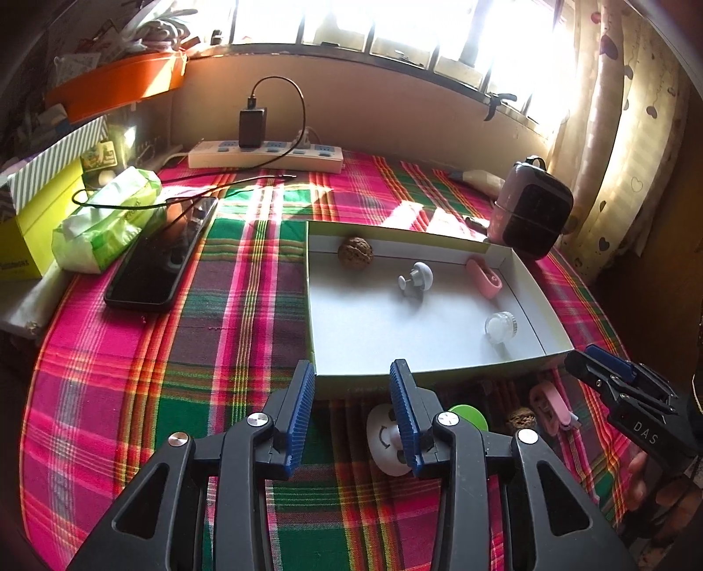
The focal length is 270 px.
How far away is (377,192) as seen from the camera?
0.378m

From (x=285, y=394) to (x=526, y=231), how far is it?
0.363m

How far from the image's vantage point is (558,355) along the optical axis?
0.186 m

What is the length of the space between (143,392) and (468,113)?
0.707m

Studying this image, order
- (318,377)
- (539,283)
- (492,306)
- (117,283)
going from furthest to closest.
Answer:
(539,283) → (492,306) → (117,283) → (318,377)

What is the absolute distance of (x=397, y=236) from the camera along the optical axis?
9.84 inches

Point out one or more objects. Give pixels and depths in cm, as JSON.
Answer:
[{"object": "white knob", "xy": [416, 278], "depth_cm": 23.2}, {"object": "white round toy", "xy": [383, 439], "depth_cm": 13.0}, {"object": "walnut", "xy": [355, 251], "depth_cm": 22.6}]

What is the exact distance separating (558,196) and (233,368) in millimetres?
413

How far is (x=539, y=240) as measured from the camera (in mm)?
311

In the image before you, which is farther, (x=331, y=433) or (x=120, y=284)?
(x=120, y=284)

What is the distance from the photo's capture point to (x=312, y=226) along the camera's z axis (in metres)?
0.231

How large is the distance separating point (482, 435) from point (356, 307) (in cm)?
15.4

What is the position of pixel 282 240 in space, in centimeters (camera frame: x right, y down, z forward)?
(-6.6, -5.6, 25.4)

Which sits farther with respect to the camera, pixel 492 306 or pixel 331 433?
pixel 492 306

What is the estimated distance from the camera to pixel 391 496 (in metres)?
0.126

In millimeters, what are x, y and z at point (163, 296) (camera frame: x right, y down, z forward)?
(-145, -2, 173)

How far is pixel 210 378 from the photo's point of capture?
6.04 inches

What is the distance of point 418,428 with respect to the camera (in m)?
0.075
